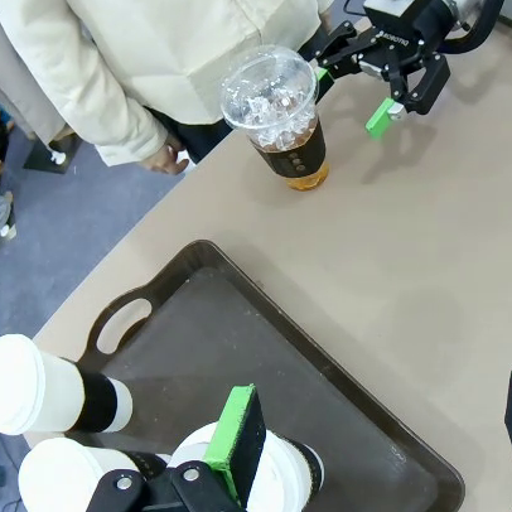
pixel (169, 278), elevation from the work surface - 2 cm
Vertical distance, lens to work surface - 45 cm
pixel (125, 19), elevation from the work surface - 15 cm
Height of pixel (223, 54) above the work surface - 3 cm
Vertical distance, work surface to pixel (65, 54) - 15 cm
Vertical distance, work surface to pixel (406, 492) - 0 cm
